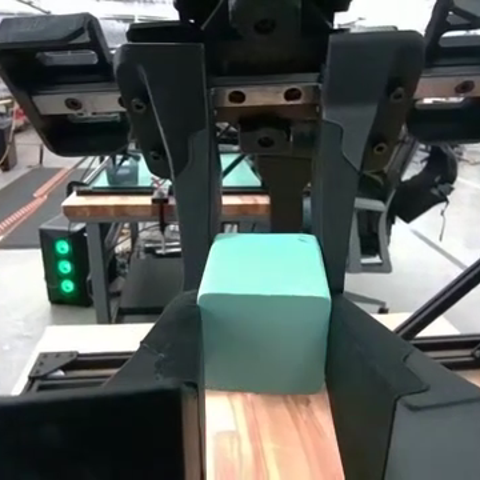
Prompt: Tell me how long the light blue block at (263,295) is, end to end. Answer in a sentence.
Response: The estimated length of the light blue block at (263,295) is 4.1 cm.

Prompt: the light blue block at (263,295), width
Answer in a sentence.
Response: The light blue block at (263,295) has a width of 2.8 cm.

